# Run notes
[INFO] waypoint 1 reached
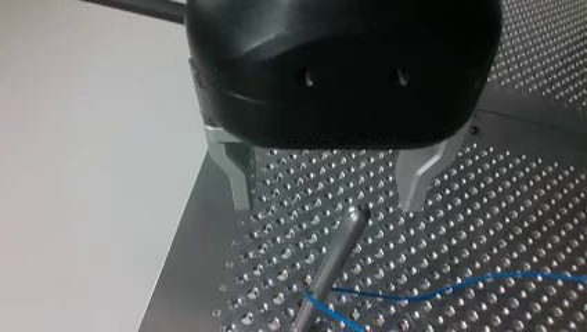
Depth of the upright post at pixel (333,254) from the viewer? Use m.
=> 0.220m
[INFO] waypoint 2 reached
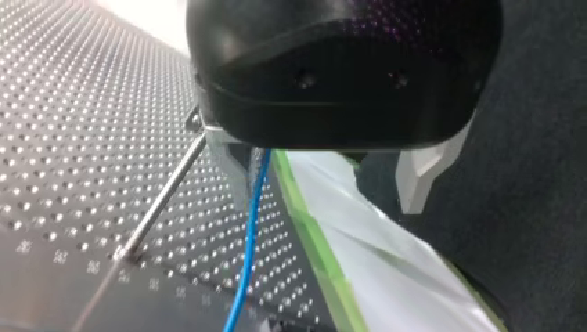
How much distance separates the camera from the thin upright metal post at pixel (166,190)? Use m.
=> 0.278m
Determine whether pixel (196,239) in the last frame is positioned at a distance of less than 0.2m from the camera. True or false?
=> false
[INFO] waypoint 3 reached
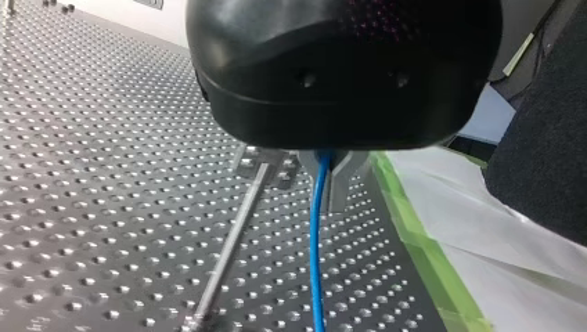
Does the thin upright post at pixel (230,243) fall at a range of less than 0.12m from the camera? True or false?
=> false
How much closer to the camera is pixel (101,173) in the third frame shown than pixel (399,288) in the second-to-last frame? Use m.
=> 0.213m
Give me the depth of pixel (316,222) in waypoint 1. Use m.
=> 0.381m
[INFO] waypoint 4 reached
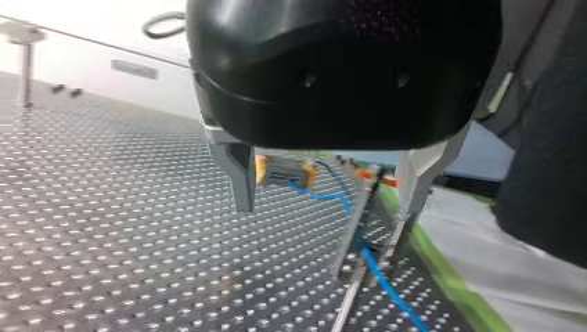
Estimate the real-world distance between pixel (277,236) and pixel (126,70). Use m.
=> 0.920m
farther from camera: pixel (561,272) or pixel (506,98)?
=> pixel (506,98)
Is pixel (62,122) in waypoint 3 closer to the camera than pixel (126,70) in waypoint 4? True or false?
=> true
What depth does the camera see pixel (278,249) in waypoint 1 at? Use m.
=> 0.353m
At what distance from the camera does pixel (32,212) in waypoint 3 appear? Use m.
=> 0.280m
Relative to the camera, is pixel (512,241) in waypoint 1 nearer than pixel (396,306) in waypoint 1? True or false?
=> false
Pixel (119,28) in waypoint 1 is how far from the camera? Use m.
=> 0.545m
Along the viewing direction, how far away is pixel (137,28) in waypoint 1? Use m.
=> 0.552m
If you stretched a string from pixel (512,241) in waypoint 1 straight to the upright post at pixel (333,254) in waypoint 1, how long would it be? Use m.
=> 0.263m
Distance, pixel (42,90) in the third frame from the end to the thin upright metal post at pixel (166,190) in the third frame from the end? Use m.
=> 0.219m
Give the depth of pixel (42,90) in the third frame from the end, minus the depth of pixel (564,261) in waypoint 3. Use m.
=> -0.189m
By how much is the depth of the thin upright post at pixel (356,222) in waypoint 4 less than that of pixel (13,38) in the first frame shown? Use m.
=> 0.288m
